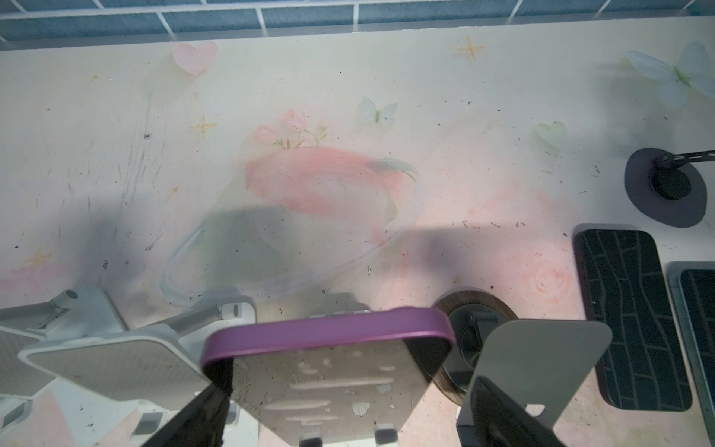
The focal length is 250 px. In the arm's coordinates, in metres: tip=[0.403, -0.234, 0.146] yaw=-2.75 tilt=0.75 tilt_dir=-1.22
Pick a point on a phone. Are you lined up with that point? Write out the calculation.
Phone: pixel (329, 329)
Spot straight below the gripper: (349, 381)
Error right in the picture ≈ -0.006 m
Error up in the picture ≈ 0.019 m
Picture right, in the arm's axes = (cos(yaw), sin(yaw)) = (cos(-2.75), sin(-2.75)) = (-0.924, -0.382)
Picture up, in the arm's axes = (-sin(yaw), cos(yaw)) = (0.382, -0.924)
Move = error right × picture right + error up × picture up = -0.006 × (-0.924, -0.382) + 0.019 × (0.382, -0.924) = (0.013, -0.015) m
Goal = tip + move = (0.403, -0.234) + (0.013, -0.015) = (0.416, -0.249) m
Distance to move = √(0.013² + (-0.015)²) = 0.01985 m
Lined up (within 0.02 m)? 0.01985 < 0.02, so yes
